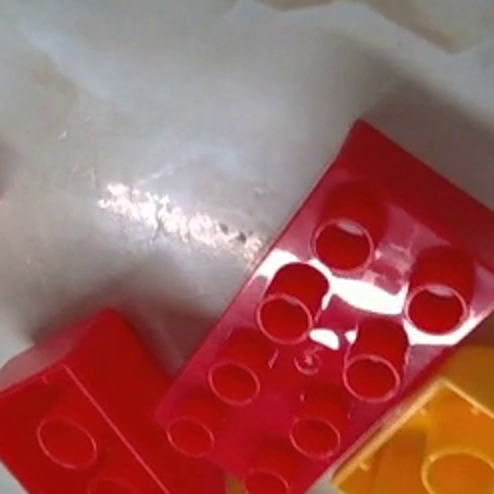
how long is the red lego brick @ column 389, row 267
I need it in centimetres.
Taking its longest dimension, the red lego brick @ column 389, row 267 measures about 6.2 centimetres.
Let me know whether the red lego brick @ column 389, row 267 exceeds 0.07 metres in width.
no
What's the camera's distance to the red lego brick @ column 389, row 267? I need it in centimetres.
The red lego brick @ column 389, row 267 lies at roughly 11.5 centimetres from the camera.
